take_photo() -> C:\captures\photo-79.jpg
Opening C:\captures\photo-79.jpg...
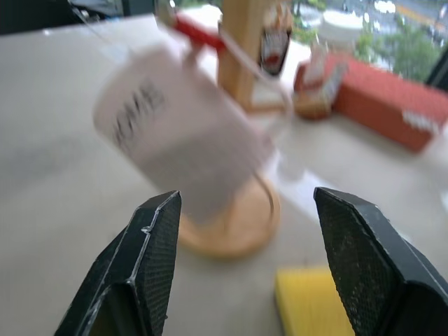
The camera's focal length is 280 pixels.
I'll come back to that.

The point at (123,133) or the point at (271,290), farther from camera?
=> The point at (271,290)
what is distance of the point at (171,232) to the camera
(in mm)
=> 89 mm
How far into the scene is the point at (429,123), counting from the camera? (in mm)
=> 369 mm
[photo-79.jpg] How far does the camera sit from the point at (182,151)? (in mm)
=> 172 mm
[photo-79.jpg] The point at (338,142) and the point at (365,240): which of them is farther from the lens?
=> The point at (338,142)
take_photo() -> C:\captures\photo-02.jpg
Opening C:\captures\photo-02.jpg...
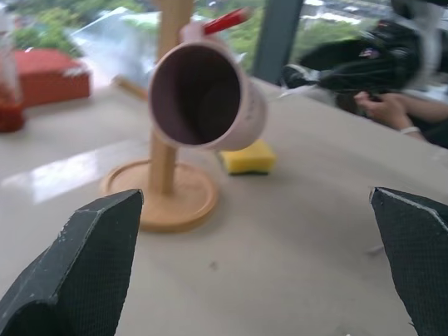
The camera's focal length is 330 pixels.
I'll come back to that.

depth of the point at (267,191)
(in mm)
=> 400 mm
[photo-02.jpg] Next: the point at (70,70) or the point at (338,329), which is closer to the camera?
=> The point at (338,329)
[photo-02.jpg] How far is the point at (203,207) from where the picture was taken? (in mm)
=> 333 mm
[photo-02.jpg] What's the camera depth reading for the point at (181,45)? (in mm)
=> 229 mm
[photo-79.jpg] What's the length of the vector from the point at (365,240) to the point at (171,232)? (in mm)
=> 56 mm
